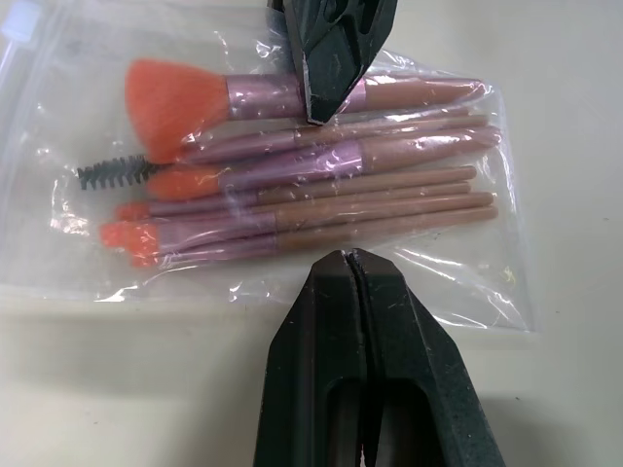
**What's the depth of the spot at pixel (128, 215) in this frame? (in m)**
0.101 m.

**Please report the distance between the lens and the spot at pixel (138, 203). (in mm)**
101 mm.

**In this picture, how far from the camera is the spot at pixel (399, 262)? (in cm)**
10.4 cm.

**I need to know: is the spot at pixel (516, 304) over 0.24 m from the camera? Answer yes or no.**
No.

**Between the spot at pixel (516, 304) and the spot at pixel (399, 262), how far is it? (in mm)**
33 mm.

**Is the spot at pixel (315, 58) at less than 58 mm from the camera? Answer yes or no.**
No.

